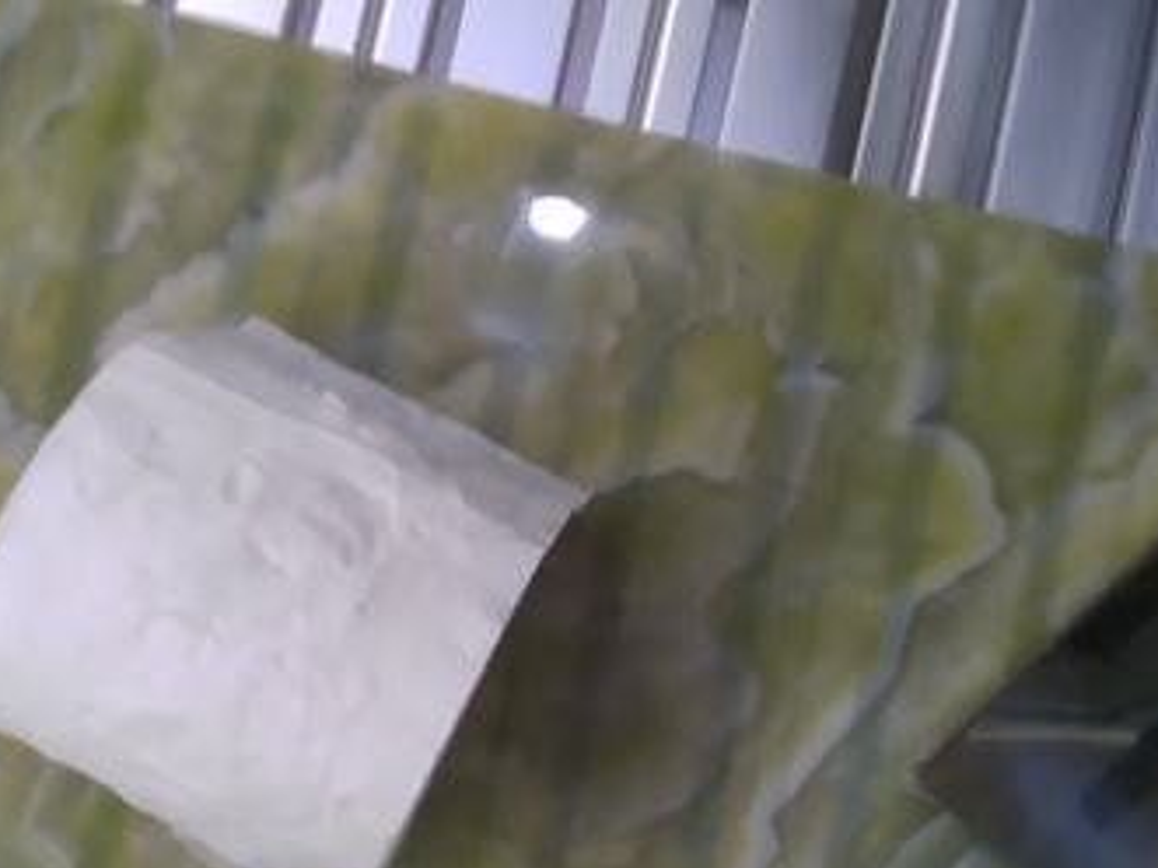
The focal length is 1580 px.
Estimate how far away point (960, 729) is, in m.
0.443
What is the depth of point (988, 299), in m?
0.455
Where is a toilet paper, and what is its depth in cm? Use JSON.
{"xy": [267, 547], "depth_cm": 34.2}
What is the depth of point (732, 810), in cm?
43.9
